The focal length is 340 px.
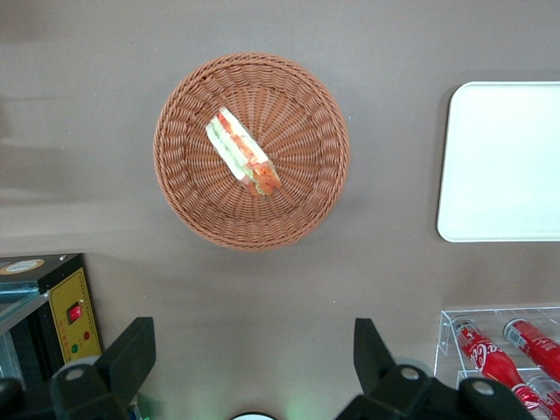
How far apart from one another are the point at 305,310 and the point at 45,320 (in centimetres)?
41.7

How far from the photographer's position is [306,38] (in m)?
0.52

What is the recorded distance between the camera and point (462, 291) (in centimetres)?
62.8

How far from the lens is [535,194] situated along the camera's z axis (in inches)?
22.88

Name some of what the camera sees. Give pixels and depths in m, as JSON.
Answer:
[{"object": "tray", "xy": [504, 161], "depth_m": 0.567}, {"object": "yellow panel", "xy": [61, 306], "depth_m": 0.528}, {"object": "sandwich", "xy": [243, 163], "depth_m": 0.444}, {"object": "basket", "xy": [187, 210], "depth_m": 0.531}]

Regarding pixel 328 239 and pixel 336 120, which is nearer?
pixel 336 120

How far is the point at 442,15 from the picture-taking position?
515mm

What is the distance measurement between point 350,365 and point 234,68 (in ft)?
1.88

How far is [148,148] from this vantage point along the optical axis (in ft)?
1.83

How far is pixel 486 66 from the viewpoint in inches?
20.99

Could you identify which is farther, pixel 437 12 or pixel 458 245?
pixel 458 245

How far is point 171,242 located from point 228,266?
0.360ft

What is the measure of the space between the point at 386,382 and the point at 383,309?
57.1 cm

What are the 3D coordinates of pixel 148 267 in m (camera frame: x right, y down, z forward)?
(-0.241, 0.095, 0.608)

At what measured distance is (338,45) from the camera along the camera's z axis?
1.717 feet

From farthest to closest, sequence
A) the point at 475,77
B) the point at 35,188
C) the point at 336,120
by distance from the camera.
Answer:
the point at 35,188 → the point at 475,77 → the point at 336,120

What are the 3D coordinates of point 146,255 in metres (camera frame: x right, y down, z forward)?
(-0.242, 0.074, 0.603)

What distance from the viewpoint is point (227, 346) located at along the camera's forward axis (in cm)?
64.9
